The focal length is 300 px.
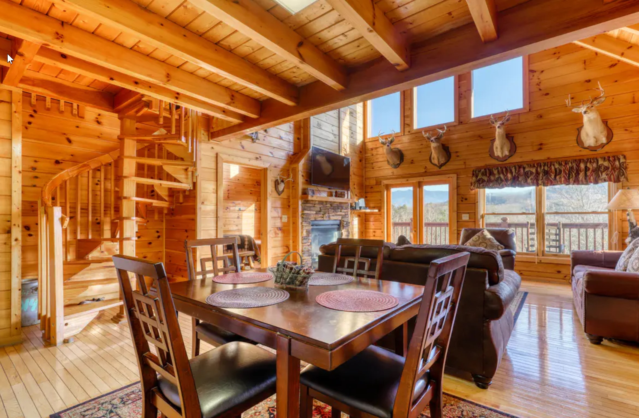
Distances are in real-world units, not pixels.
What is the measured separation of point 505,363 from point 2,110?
484 cm

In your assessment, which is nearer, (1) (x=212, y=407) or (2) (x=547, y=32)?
(1) (x=212, y=407)

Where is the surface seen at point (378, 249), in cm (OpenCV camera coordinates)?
(48, 33, 243)

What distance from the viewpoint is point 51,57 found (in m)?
2.44

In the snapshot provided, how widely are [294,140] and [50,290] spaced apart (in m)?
4.20

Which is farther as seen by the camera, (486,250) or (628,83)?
(628,83)

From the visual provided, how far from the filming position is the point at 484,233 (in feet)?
15.7

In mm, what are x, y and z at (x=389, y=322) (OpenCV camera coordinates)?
(301, 486, 1285)

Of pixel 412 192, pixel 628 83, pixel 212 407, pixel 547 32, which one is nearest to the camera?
pixel 212 407

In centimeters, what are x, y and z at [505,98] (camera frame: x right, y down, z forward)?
(356, -212, 575)

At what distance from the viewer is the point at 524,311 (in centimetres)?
360

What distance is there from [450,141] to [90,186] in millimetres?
6231

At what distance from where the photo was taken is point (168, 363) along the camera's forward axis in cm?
111

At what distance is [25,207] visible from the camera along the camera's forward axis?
11.3 ft

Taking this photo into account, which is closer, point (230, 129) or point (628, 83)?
point (230, 129)

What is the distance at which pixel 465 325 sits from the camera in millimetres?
2035

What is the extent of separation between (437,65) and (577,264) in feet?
11.2

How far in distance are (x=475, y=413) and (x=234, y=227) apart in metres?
5.48

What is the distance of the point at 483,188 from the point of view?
5.82 meters

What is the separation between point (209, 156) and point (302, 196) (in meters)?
1.90

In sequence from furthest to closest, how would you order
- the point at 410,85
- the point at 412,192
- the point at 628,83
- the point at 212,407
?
the point at 412,192, the point at 628,83, the point at 410,85, the point at 212,407

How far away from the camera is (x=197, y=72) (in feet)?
8.98

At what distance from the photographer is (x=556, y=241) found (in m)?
5.34
